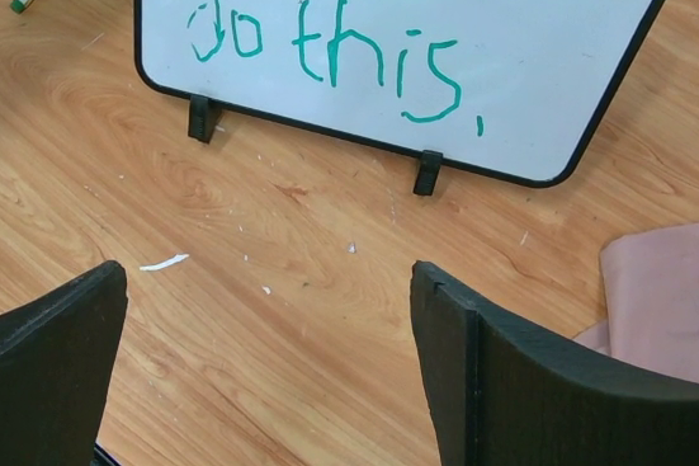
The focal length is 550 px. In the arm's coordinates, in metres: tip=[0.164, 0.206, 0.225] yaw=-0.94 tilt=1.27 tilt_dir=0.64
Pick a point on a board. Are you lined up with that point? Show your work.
Board: at (411, 28)
Going straight down, the gripper lands at: (290, 365)
Error right in the picture ≈ 0.074 m
Error up in the picture ≈ 0.179 m
Picture right, in the arm's axes = (cos(yaw), sin(yaw)) = (cos(-0.94), sin(-0.94)) = (0.590, -0.808)
Picture up, in the arm's axes = (-sin(yaw), cos(yaw)) = (0.808, 0.590)
Move = error right * picture right + error up * picture up = 0.074 * (0.590, -0.808) + 0.179 * (0.808, 0.590) = (0.188, 0.046) m
Target = tip + move = (0.164, 0.206) + (0.188, 0.046) = (0.352, 0.252) m
Distance to move = sqrt(0.188^2 + 0.046^2) = 0.194 m
Lined up (within 0.02 m)? 0.194 >= 0.02, so no
